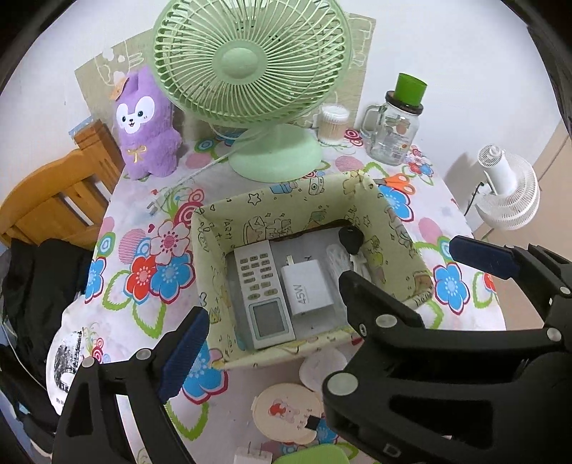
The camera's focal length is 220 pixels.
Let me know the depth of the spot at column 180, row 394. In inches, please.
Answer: Approx. 7.8 inches.
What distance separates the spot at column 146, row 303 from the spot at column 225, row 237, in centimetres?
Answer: Approx. 15.1 centimetres.
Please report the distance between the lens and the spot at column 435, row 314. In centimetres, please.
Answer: Approx. 24.9 centimetres.
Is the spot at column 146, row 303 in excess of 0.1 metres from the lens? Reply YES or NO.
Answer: YES.
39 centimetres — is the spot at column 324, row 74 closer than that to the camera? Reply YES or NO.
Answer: YES.
